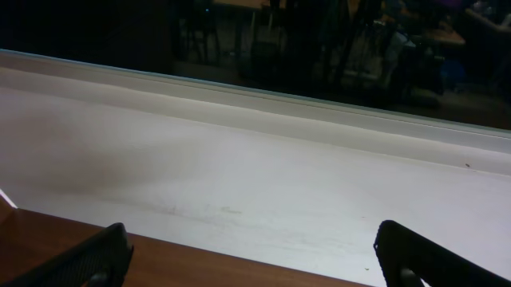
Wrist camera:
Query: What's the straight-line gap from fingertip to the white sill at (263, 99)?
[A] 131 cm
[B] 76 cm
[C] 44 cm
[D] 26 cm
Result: D
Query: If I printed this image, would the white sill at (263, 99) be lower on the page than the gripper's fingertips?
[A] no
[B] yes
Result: A
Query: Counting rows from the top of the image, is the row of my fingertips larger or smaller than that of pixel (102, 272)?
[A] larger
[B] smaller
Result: B
